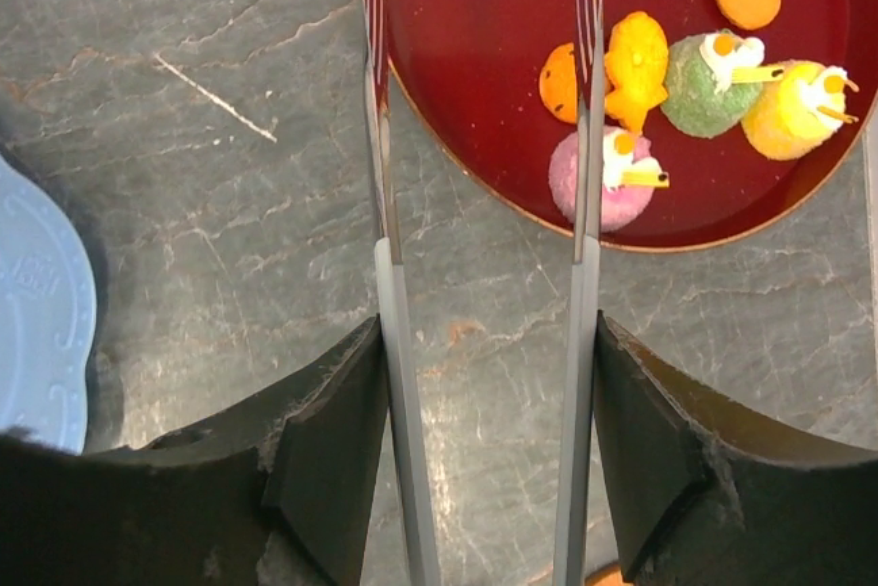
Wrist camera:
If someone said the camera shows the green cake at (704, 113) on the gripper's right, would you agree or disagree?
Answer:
Agree
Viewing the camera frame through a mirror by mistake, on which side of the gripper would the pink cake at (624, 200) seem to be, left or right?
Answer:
Left
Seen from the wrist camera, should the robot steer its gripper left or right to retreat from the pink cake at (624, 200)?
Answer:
Left
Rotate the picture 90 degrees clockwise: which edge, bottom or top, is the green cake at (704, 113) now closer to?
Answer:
Bottom
